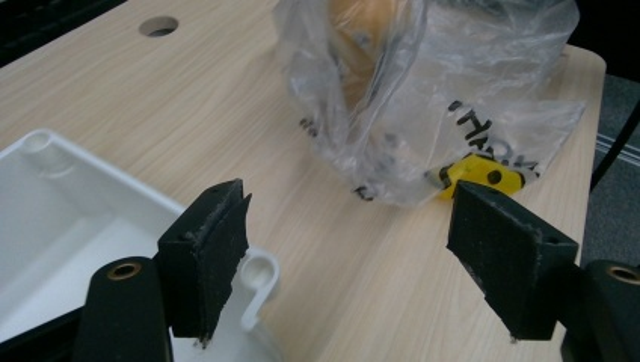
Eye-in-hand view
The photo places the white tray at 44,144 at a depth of 210 millimetres.
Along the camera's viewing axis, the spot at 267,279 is 162 millimetres out.
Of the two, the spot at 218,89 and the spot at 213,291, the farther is the spot at 218,89.
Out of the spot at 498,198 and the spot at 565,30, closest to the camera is the spot at 498,198.
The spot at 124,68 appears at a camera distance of 374 millimetres.
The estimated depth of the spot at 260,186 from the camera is 287 millimetres.
